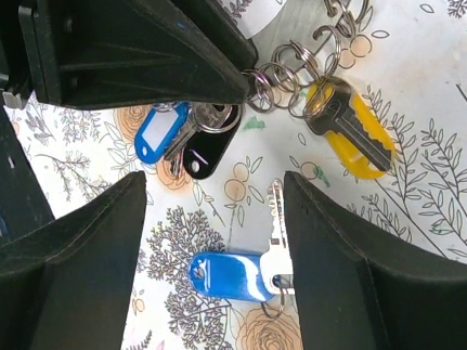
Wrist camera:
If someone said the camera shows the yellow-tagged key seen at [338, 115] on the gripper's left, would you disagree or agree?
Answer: Disagree.
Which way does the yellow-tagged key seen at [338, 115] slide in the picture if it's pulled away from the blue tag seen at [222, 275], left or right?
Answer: Right.
